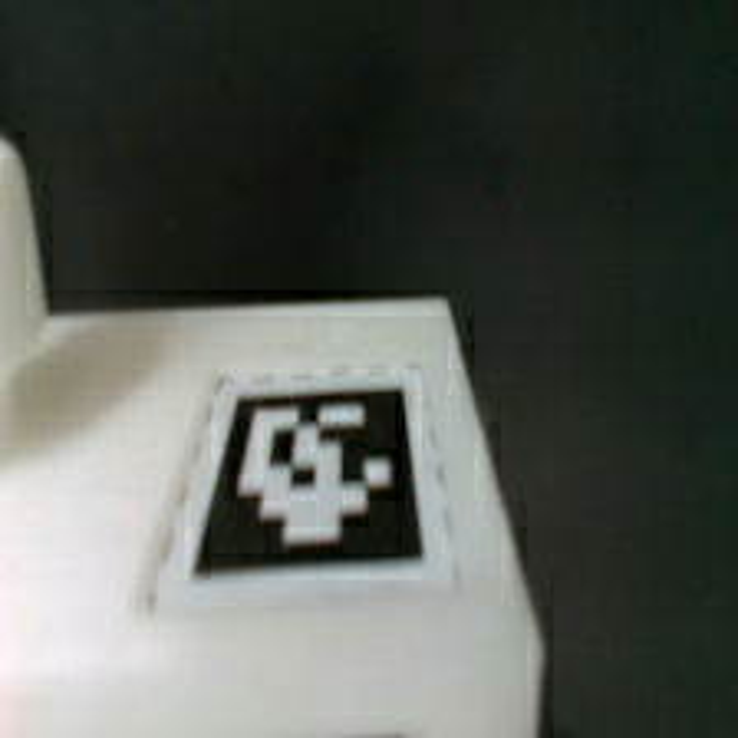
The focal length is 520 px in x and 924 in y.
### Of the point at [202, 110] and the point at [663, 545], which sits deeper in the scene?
My answer is the point at [663, 545].

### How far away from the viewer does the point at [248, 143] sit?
It's about 122 millimeters away.

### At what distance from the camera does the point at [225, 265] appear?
The camera is 129 millimeters from the point at [225, 265].

